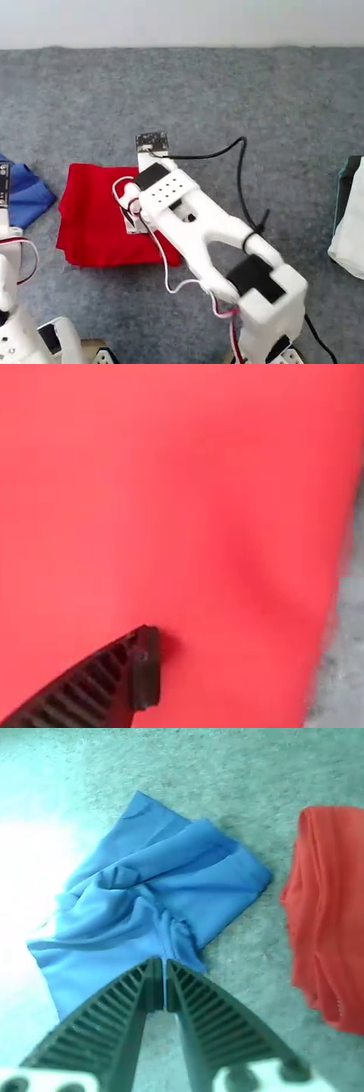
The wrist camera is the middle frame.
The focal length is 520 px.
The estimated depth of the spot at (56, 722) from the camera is 10 centimeters.
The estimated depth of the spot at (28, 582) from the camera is 14 centimeters.
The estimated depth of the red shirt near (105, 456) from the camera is 13 centimeters.
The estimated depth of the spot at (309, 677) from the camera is 15 centimeters.
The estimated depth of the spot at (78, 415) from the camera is 12 centimeters.
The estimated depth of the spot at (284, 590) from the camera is 14 centimeters.
